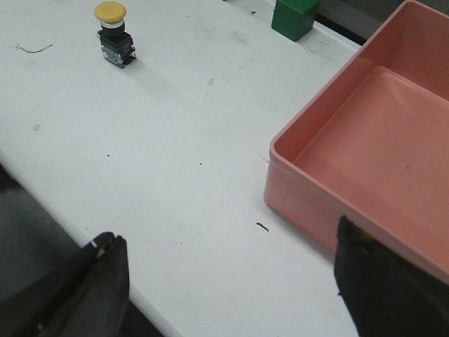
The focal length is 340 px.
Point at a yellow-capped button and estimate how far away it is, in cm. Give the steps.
Pixel: (109, 12)
Edge pixels: (95, 12), (125, 12)
Span in pixels = 125 - 95 = 30 px
True span ≈ 3.6 cm
Depth = focal length × true span / span in pixels = 340 × 3.6 / 30 = 40.8 cm
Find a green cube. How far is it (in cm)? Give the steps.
Pixel: (293, 17)
Edge pixels: (273, 13), (313, 22)
Span in pixels = √((313 - 273)² + (22 - 13)²) = 41 px
True span ≈ 6.3 cm
Depth = focal length × true span / span in pixels = 340 × 6.3 / 41 = 52.2 cm
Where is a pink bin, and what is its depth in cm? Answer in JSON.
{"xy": [362, 154], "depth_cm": 42.2}
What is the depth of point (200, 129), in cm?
43.3
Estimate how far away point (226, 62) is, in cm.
50.3
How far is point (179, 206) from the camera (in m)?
0.374
